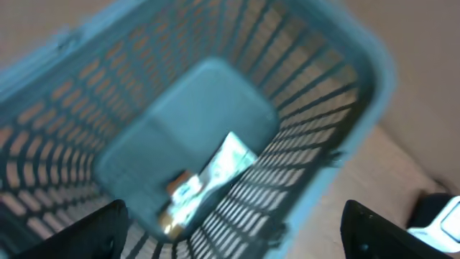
Give the depth of the basket at x=181, y=71 relative to the camera. (Unit: cm)
The depth is 46.6 centimeters.

Sideways move to line up with the basket at x=181, y=71, please. (Unit: cm)
Best guess: 9.9 centimeters to the left.

